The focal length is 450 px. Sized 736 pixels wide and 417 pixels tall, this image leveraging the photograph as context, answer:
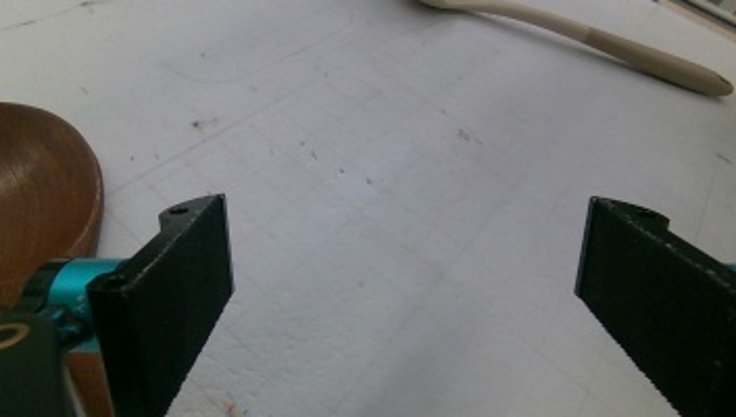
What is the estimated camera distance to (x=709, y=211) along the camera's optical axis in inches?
10.81

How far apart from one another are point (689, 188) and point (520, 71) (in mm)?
132

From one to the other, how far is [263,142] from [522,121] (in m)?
0.164

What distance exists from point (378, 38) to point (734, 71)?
34.4cm

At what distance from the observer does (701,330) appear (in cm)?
7.1

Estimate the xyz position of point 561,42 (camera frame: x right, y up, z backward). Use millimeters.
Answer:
(159, 136, -370)

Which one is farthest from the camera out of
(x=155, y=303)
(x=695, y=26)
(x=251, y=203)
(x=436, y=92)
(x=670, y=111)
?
(x=695, y=26)

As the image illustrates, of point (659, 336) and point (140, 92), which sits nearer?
point (659, 336)

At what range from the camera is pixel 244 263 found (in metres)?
0.181

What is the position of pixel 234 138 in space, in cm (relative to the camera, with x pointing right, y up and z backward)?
(-6.6, 3.5, -22.2)

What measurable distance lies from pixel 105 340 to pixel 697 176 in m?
0.344

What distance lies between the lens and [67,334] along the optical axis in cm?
6.8

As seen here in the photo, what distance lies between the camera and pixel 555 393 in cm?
17.9

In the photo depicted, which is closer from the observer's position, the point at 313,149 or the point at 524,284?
the point at 524,284

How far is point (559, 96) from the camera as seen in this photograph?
31.6 cm

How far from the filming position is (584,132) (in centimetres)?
29.6

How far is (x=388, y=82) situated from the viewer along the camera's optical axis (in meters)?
0.280

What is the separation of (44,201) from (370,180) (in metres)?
0.136

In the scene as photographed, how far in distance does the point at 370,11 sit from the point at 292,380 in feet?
0.882

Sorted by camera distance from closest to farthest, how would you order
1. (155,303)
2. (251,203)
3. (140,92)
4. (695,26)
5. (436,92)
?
(155,303) → (251,203) → (140,92) → (436,92) → (695,26)

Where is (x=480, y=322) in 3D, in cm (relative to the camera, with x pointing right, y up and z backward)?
(4.7, -4.7, -19.1)

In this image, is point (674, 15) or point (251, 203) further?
point (674, 15)

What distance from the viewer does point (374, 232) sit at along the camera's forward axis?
206 mm
